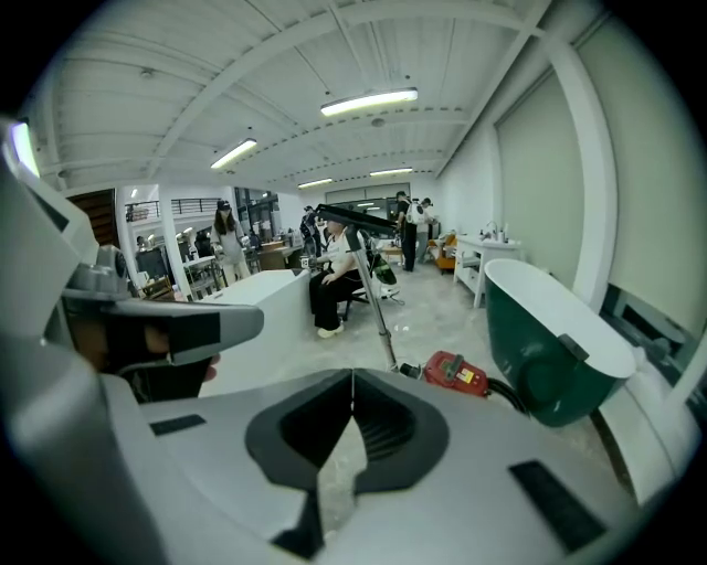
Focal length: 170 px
The canister @ (x=496, y=234) is how far from the camera?
Answer:
6.0 ft.
Given 3.7 ft, is pixel (x=445, y=285) nearer the camera than that? True or false?
Answer:
False.
I'd like the distance from the camera to pixel (x=411, y=305).
Answer:
6.8 ft.
Compute the depth of pixel (x=421, y=343) in camera coordinates.
Answer:
4.5 ft.
